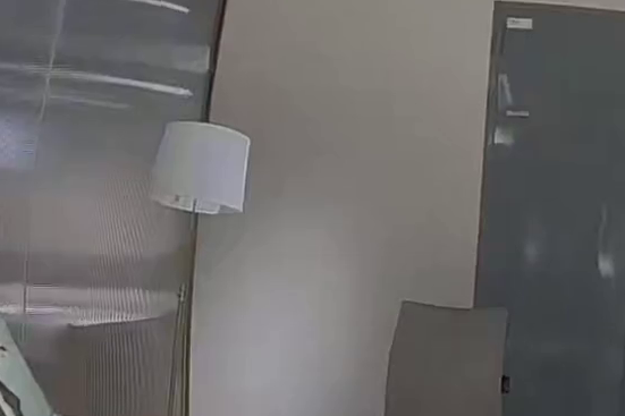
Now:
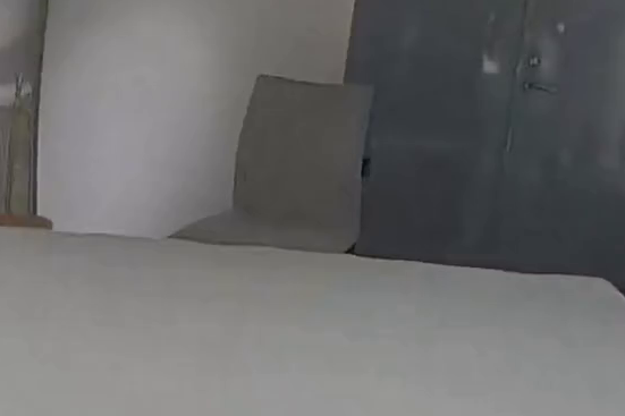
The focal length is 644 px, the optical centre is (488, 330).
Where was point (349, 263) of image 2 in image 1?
out of view
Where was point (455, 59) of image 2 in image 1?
[574, 267]
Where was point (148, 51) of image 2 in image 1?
[293, 273]
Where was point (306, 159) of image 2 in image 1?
[451, 377]
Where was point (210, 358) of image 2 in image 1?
out of view
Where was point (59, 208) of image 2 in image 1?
out of view
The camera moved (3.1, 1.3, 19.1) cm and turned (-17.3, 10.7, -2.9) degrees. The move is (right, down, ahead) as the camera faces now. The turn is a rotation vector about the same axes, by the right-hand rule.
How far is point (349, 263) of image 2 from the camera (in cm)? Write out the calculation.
Same point in image 1: out of view, so can't triangulate
Estimated depth ≈ 112.3 cm
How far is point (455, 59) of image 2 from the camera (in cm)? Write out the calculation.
Same point in image 1: (574, 267)
Lens distortion: too large to triangulate
Estimated depth ≈ 255.4 cm
